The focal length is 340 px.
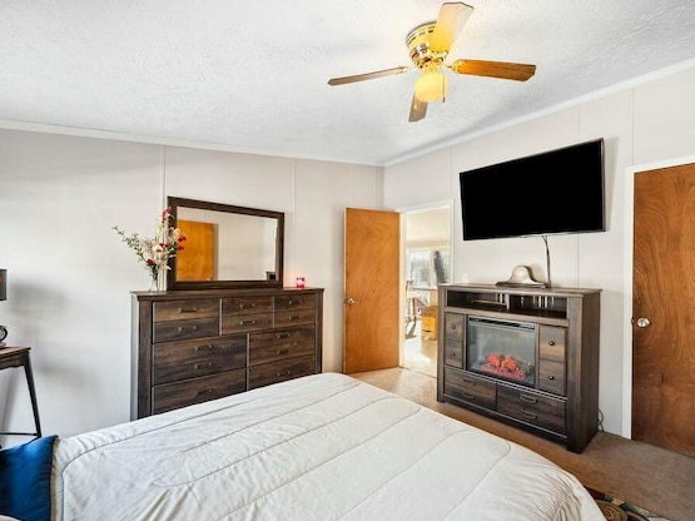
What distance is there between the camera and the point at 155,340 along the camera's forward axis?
2.86 m

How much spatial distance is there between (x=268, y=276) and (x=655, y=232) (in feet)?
11.6

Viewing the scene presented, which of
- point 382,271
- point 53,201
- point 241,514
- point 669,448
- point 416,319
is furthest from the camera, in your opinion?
point 416,319

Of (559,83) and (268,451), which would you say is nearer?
(268,451)

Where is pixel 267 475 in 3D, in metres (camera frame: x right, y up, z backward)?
(-0.27, -0.73, -1.17)

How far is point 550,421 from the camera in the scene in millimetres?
2506

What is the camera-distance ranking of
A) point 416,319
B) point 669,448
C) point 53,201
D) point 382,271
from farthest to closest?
point 416,319 → point 382,271 → point 53,201 → point 669,448

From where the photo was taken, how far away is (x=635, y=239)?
8.09 feet

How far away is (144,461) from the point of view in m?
1.25

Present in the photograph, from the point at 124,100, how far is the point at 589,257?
3.96 metres

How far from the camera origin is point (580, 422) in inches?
92.8

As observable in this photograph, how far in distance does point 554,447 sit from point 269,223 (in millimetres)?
3411

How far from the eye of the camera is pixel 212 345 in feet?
10.2

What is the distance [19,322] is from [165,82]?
91.7 inches

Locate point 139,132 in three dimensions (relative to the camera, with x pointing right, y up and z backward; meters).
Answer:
(-1.97, 1.23, -3.38)

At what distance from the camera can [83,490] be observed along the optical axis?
111 centimetres

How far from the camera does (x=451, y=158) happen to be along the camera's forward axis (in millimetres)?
3852

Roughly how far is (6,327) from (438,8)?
3.95 m

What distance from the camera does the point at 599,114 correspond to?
8.71 ft

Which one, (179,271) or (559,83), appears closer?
(559,83)

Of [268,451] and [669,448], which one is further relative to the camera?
[669,448]

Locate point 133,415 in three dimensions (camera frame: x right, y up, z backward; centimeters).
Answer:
(-173, -126, -288)

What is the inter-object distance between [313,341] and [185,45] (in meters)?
2.73
